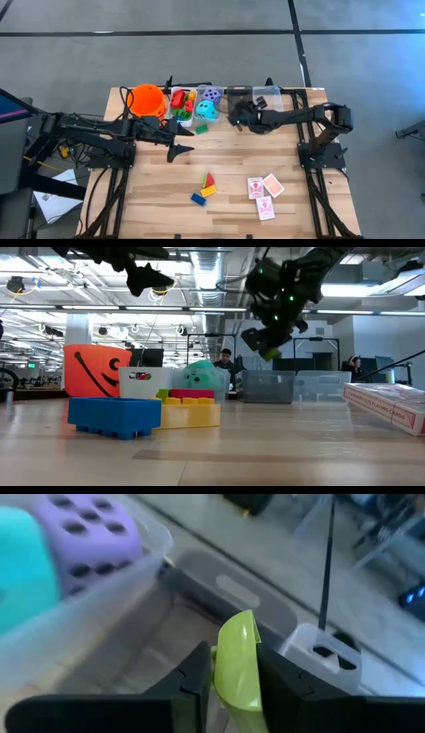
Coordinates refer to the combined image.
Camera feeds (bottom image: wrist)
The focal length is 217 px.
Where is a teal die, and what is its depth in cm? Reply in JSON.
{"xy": [19, 570], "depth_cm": 13.8}
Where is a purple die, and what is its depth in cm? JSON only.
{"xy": [87, 534], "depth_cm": 17.6}
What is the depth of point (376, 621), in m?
2.241
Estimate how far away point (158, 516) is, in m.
1.814
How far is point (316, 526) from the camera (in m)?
3.098
